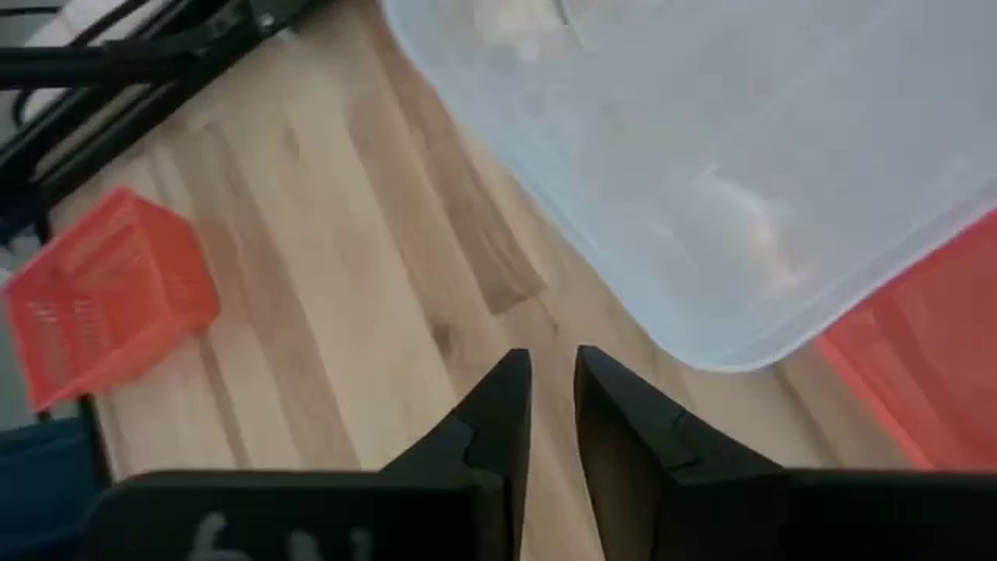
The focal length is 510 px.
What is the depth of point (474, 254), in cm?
33.1
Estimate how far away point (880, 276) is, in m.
0.25
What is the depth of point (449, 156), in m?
0.34
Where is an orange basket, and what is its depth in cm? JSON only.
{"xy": [109, 296], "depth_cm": 43.2}
